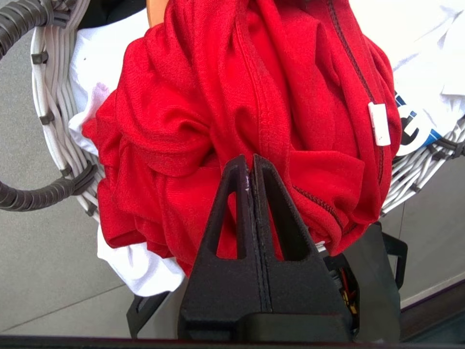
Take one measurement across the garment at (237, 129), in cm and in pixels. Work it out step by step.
Real span ≈ 18.5 cm
Opposite edges: (97, 148), (395, 108)
Apparent span = sqrt((395 - 97)^2 + (148 - 108)^2) = 301 px
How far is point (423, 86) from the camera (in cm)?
23.6
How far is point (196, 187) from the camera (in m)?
0.16
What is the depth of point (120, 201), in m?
0.18
